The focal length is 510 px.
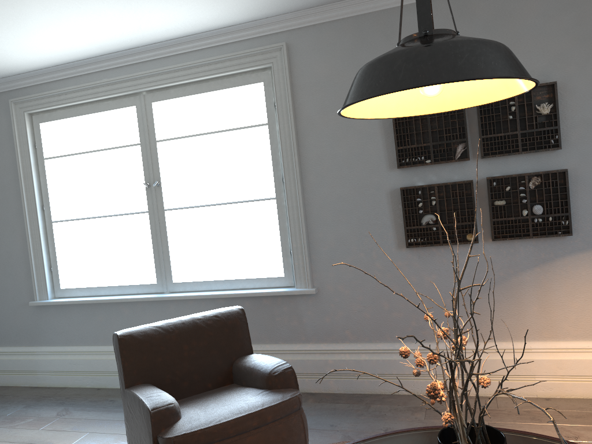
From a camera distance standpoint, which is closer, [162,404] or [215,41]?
[162,404]

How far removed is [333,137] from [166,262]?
171cm

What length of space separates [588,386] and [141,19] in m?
3.73

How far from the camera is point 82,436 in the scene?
11.3ft

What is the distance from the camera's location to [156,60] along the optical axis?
404cm

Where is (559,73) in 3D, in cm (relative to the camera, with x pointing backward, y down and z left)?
(-317, -90, -163)

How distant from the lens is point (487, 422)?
304 cm

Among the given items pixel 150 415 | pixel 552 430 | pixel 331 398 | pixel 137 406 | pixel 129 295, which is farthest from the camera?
pixel 129 295

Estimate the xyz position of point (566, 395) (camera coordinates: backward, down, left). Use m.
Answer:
(-3.26, 1.12, -1.72)

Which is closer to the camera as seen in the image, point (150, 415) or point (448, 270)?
point (150, 415)

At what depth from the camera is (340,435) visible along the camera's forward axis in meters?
3.08

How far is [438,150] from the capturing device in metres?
3.37

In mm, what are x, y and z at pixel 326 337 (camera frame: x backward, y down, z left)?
(-3773, 873, -228)

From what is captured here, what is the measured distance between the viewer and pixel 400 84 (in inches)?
44.9

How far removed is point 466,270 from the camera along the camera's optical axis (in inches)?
135

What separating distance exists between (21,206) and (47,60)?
1.34 meters

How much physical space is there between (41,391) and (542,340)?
406cm

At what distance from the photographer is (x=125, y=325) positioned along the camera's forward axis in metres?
4.32

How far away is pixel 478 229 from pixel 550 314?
2.27 feet

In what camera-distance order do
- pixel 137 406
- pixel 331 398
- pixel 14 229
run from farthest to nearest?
pixel 14 229 → pixel 331 398 → pixel 137 406

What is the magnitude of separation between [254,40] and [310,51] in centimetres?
45

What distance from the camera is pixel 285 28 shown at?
3680 millimetres

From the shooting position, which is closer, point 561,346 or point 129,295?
point 561,346
